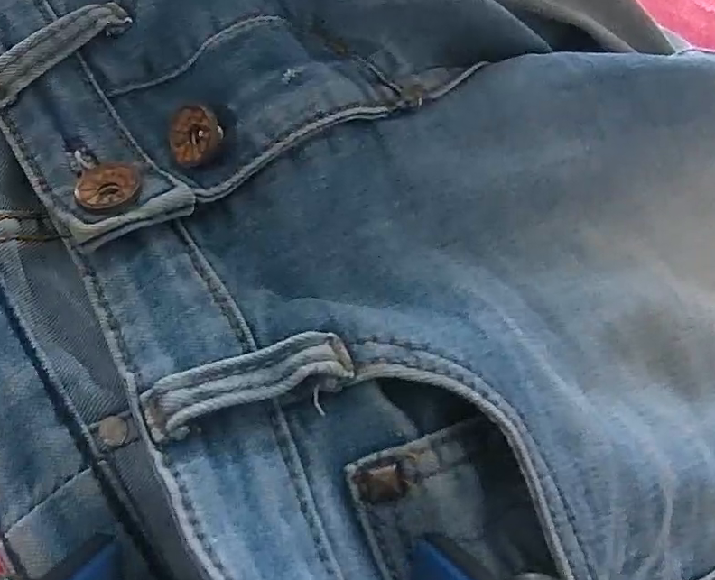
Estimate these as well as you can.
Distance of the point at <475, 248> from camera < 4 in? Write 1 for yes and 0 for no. 0
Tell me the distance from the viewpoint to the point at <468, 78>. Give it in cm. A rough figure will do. 21 cm.
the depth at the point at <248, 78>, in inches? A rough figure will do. 7 in.
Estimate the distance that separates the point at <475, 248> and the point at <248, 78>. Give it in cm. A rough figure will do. 8 cm.
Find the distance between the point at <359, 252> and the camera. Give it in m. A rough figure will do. 0.18 m.
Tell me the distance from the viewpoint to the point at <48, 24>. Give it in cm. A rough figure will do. 18 cm.
